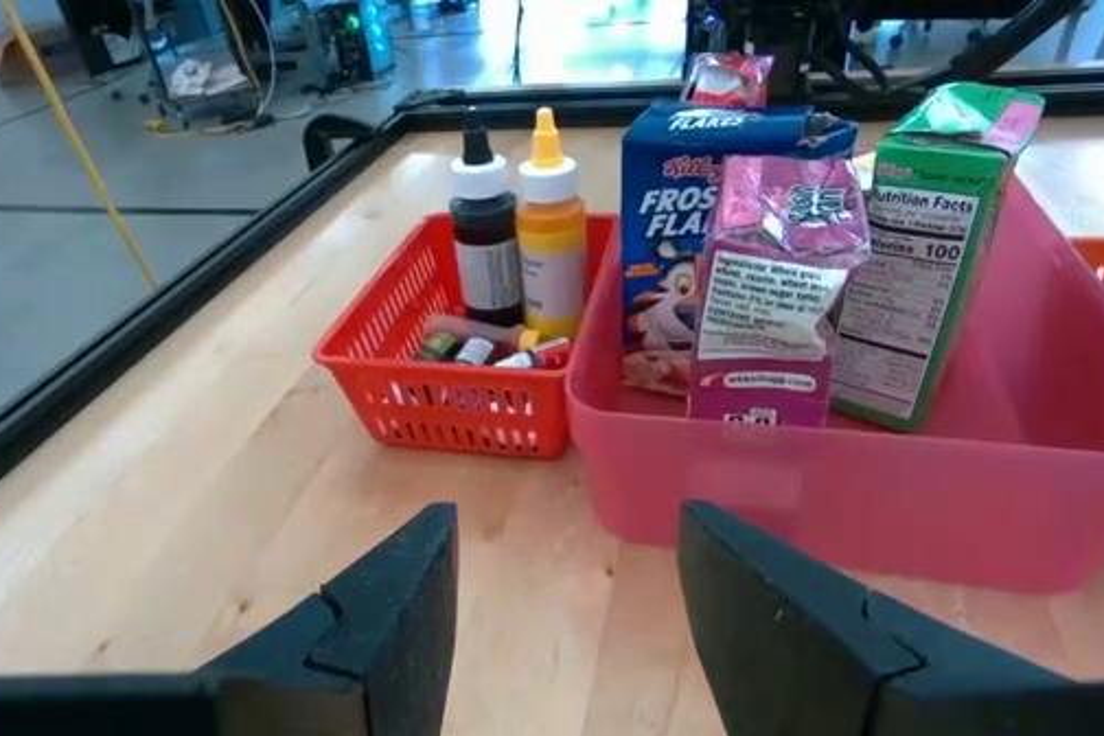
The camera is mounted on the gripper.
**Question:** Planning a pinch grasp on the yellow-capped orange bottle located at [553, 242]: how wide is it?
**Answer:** 0.033 metres or so.

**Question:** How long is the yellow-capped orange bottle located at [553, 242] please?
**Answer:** 0.108 metres, roughly.

